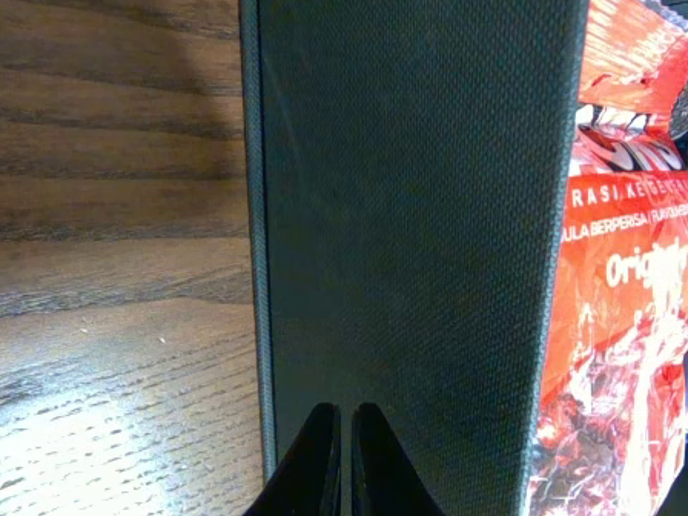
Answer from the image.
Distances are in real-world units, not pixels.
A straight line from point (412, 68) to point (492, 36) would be 0.013m long.
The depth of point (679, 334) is 0.128m.
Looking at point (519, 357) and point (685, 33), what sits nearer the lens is point (519, 357).
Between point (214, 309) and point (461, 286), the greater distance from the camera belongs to point (214, 309).
